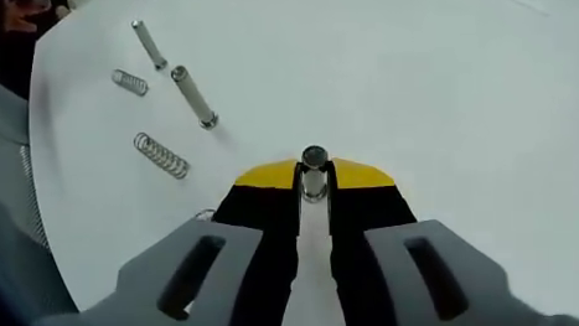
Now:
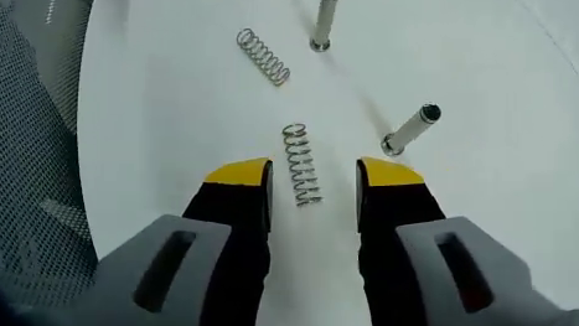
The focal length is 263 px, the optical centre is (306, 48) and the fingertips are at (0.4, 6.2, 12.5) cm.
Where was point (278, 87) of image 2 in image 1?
[182, 180]
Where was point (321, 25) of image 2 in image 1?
[194, 104]
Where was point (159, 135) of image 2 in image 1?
[111, 253]
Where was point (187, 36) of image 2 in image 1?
[102, 157]
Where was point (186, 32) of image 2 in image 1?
[100, 154]
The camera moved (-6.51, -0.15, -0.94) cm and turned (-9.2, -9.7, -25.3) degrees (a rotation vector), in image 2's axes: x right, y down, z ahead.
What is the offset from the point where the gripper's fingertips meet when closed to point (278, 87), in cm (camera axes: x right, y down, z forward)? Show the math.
Same point in image 1: (182, 180)
Lens distortion: too large to triangulate
Depth by eye ≈ 18.8 cm
Right of the camera = (x - centre x) * depth / focal length = (278 - 306) * 18.8 / 263 = -2.0 cm
Down from the camera = (y - centre y) * depth / focal length = (87 - 48) * 18.8 / 263 = 2.8 cm
Offset = (right, down, depth) - fingertips = (-2.0, 2.8, 18.8) - (0.4, 6.2, 12.5) = (-2.4, -3.4, 6.3) cm
Between the fingers? no
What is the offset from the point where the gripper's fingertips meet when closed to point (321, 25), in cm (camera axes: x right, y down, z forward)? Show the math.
Same point in image 1: (194, 104)
Lens distortion: too large to triangulate
Depth by eye ≈ 19.3 cm
Right of the camera = (x - centre x) * depth / focal length = (321 - 306) * 19.3 / 263 = 1.1 cm
Down from the camera = (y - centre y) * depth / focal length = (25 - 48) * 19.3 / 263 = -1.7 cm
Offset = (right, down, depth) - fingertips = (1.1, -1.7, 19.3) - (0.4, 6.2, 12.5) = (0.7, -7.9, 6.8) cm
Between the fingers? no
